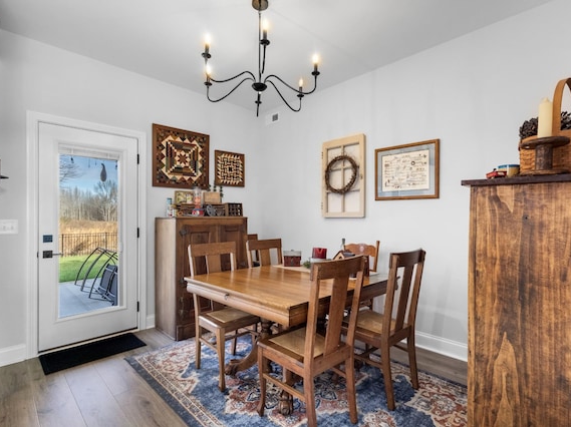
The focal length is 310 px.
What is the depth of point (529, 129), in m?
1.076
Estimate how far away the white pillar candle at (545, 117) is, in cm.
96.7
